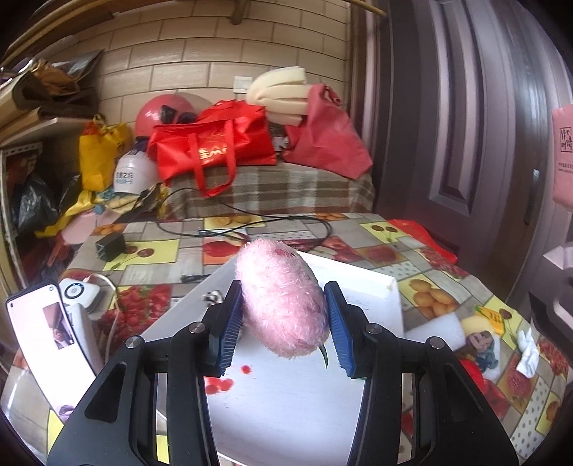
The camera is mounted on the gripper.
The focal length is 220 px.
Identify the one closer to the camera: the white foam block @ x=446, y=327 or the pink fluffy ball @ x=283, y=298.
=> The pink fluffy ball
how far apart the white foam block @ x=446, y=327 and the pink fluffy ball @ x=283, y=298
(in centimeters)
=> 22.5 cm
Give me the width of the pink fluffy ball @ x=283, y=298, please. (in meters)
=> 0.040 m
